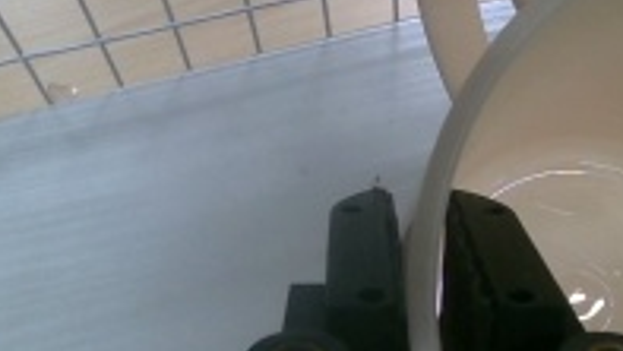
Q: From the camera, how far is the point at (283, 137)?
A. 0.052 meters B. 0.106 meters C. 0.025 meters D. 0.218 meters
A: D
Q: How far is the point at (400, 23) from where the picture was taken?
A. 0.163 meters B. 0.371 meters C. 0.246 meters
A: C
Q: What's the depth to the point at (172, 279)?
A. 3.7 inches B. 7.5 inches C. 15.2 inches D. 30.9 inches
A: B
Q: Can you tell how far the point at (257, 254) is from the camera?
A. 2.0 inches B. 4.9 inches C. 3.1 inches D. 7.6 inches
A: D
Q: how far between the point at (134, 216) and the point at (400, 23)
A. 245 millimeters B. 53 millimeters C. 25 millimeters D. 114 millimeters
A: D
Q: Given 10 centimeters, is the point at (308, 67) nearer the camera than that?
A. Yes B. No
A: B
